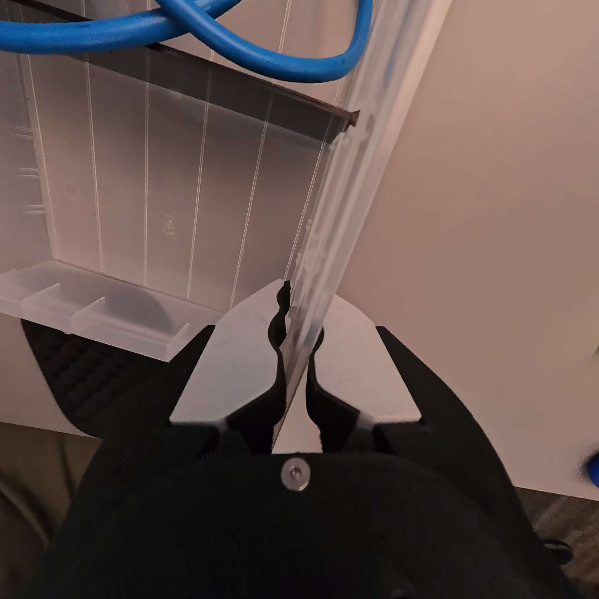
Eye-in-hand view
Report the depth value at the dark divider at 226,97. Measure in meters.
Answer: ~0.139 metres.
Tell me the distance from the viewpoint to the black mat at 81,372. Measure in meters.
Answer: ~0.222 metres.
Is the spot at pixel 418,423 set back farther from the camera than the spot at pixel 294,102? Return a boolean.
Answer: False
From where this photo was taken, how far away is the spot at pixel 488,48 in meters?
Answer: ~0.122 metres.
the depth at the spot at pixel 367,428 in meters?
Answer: ~0.063 metres.
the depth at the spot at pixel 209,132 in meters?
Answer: ~0.147 metres.
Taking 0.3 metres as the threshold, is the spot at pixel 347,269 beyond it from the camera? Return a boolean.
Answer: False
